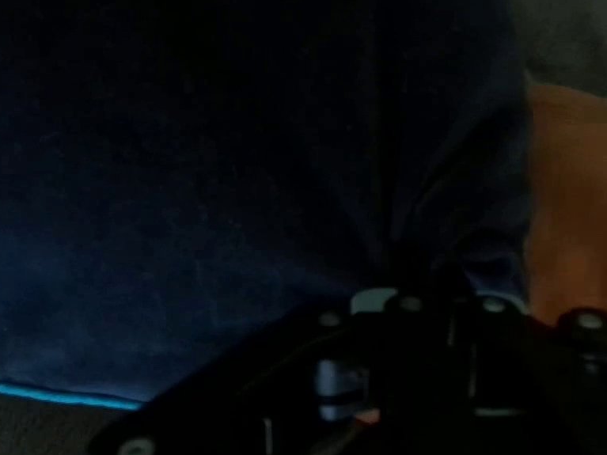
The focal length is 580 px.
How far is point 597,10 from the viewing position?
0.565m

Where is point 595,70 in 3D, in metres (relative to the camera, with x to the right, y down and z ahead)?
(0.286, -0.154, 0.564)

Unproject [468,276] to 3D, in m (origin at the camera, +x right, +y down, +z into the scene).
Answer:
(0.044, 0.013, 0.153)

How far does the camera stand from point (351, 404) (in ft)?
0.409

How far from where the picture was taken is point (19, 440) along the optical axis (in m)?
0.278

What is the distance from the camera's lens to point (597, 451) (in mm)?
77

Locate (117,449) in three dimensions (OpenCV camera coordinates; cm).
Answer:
(-2.7, 3.2, 8.6)

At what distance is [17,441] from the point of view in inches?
10.91

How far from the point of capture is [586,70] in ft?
1.850

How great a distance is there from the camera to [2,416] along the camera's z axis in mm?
289

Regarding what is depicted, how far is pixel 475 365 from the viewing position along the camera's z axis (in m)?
0.123

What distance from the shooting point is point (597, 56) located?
564 millimetres
